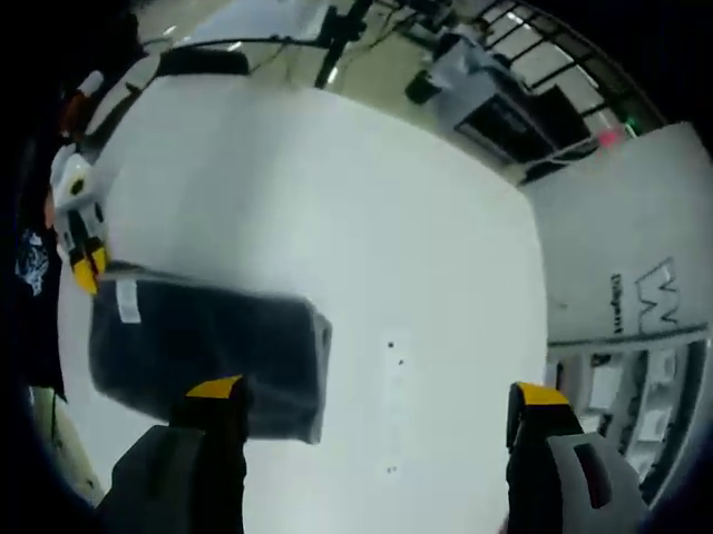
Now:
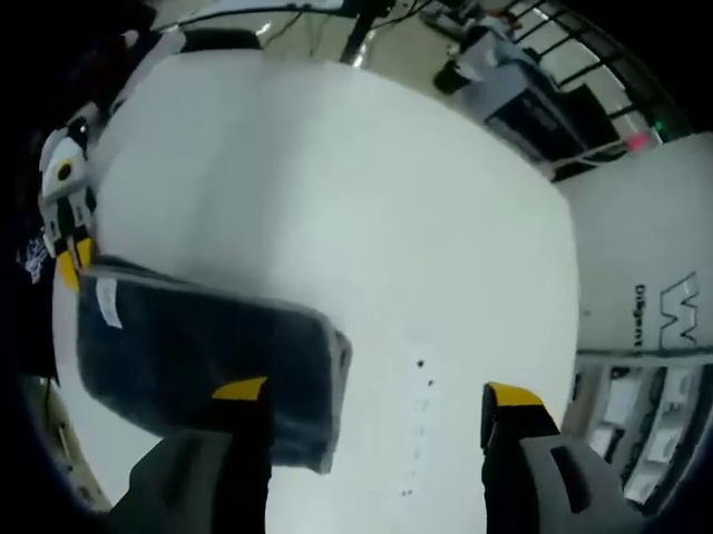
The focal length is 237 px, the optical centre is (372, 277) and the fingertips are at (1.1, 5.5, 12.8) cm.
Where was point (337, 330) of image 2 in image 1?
[318, 312]
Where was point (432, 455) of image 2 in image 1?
[411, 431]
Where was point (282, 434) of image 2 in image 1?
[275, 406]
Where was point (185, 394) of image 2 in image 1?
[186, 380]
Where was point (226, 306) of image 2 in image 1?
[230, 298]
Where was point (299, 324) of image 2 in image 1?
[285, 305]
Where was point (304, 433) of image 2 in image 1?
[295, 404]
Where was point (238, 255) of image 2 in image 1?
[230, 254]
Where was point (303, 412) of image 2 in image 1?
[292, 385]
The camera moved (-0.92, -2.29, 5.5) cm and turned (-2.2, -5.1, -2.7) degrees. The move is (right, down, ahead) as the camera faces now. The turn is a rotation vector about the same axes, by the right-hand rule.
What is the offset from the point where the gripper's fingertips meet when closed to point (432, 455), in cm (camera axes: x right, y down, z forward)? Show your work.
Match in image 1: (411, 431)
Lens distortion: too large to triangulate
Depth ≈ 26.9 cm
Right of the camera ≈ 9.0 cm
Down from the camera ≈ 26.6 cm
From the fingertips = (right, down, depth) - fingertips = (9.0, 26.6, 26.9) - (1.1, 5.5, 12.8) = (7.9, 21.1, 14.1) cm
Would closing now pinch that exact spot? no
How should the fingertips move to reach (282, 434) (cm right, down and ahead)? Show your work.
Match in image 1: (275, 406)
Lens distortion: too large to triangulate
Depth ≈ 17.7 cm
Right of the camera ≈ -8.6 cm
Down from the camera ≈ 15.0 cm
From the fingertips = (right, down, depth) - fingertips = (-8.6, 15.0, 17.7) - (1.1, 5.5, 12.8) = (-9.7, 9.5, 4.9) cm
Would closing now pinch that exact spot? no
